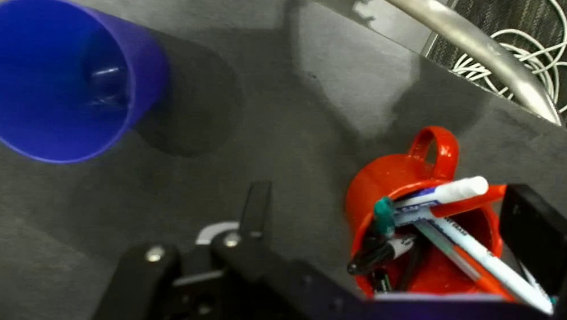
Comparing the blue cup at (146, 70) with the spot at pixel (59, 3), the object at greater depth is the blue cup at (146, 70).
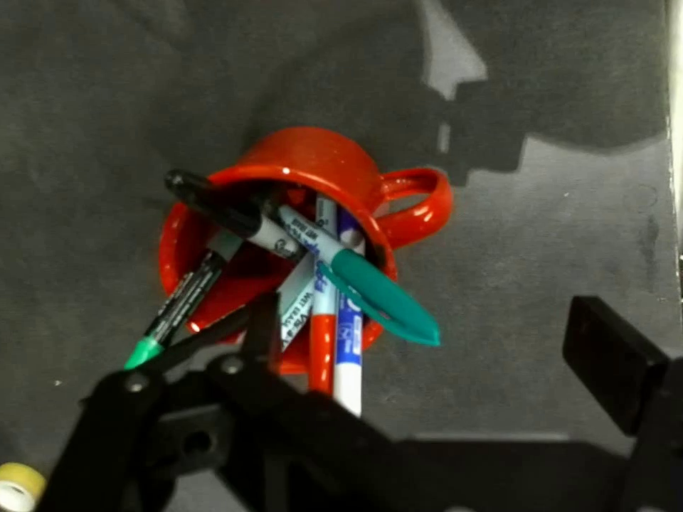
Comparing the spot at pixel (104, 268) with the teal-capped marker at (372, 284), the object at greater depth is the spot at pixel (104, 268).
